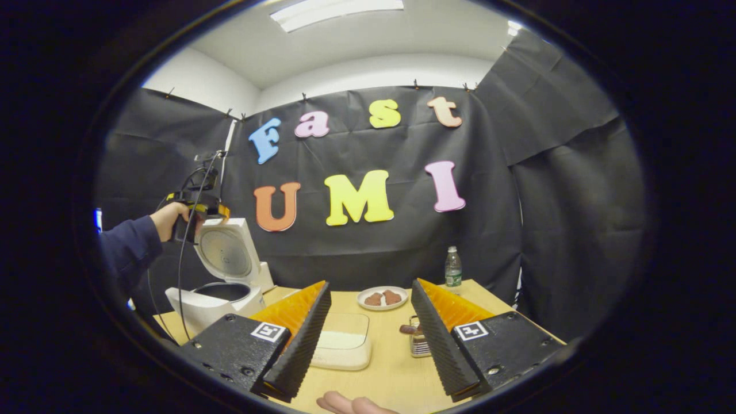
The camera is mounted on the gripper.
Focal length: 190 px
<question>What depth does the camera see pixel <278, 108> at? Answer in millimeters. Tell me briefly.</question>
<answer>The estimated depth of pixel <278, 108> from the camera is 1017 millimeters.</answer>
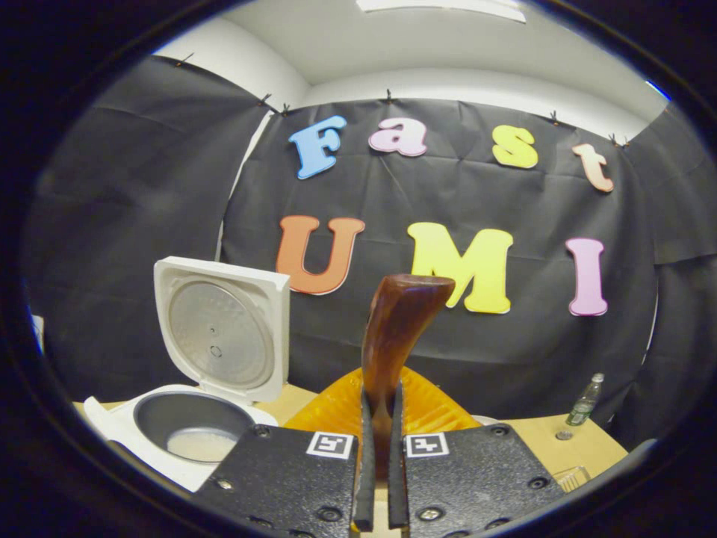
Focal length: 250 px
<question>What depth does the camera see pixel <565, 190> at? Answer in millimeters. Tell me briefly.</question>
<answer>The estimated depth of pixel <565, 190> from the camera is 580 millimeters.</answer>
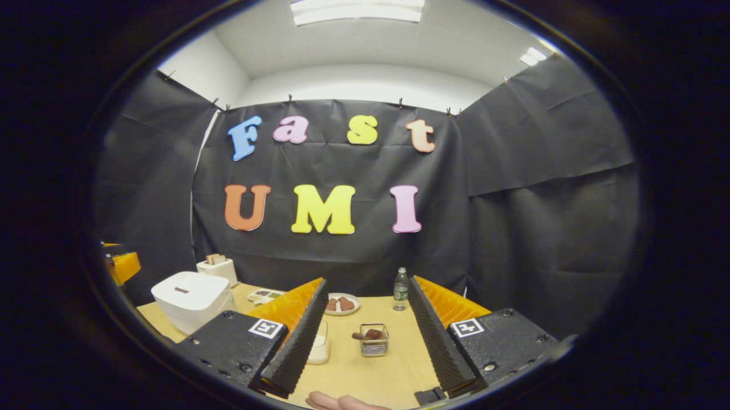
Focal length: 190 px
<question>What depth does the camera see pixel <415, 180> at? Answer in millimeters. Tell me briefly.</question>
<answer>The estimated depth of pixel <415, 180> from the camera is 1026 millimeters.</answer>
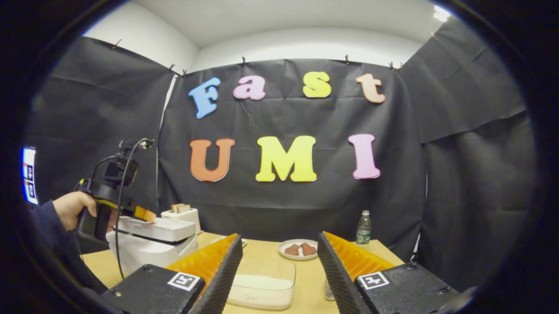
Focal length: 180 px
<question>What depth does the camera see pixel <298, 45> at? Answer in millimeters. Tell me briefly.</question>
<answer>The estimated depth of pixel <298, 45> from the camera is 1236 millimeters.</answer>
